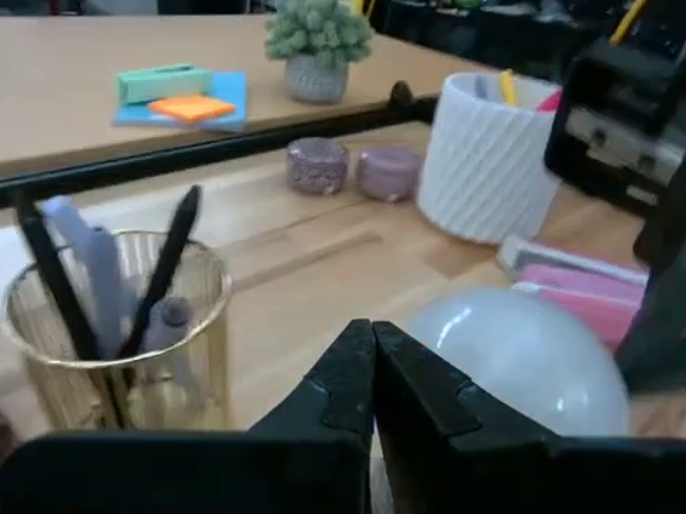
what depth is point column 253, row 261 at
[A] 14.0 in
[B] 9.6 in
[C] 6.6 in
[A]
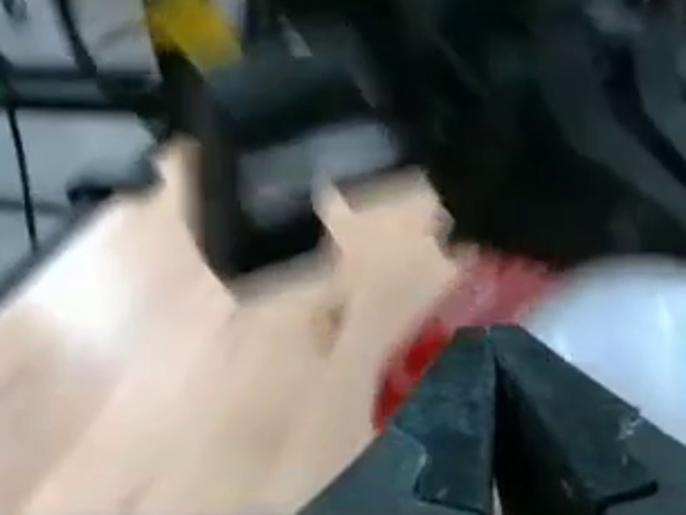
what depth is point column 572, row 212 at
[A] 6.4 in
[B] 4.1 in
[A]
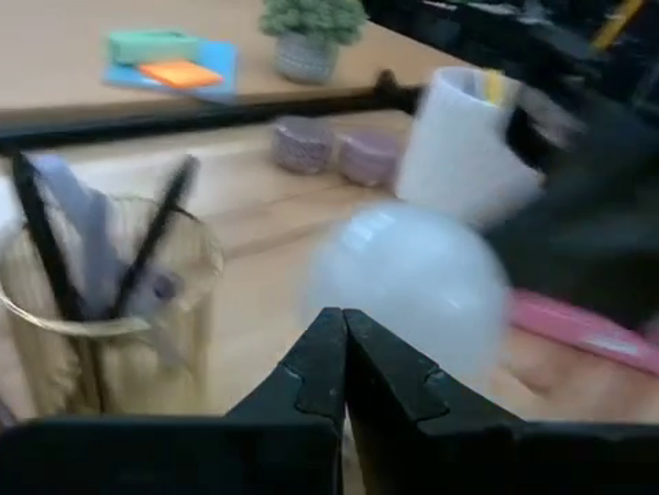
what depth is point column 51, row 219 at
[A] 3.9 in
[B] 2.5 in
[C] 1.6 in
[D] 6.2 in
[D]
